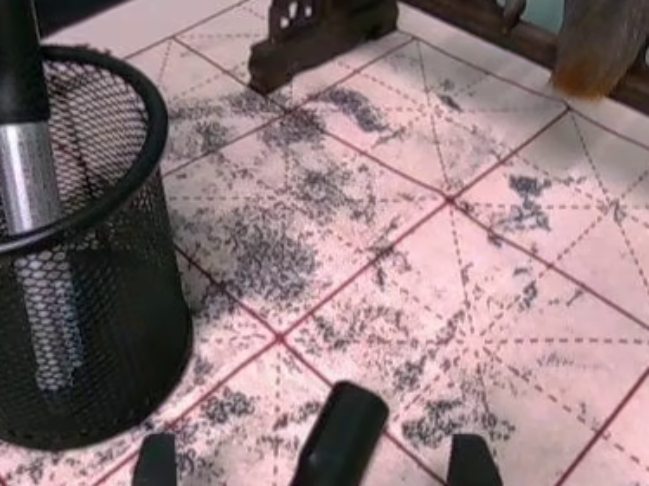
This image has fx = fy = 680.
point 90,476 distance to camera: 21.1 cm
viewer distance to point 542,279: 27.3 cm
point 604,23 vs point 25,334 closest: point 25,334
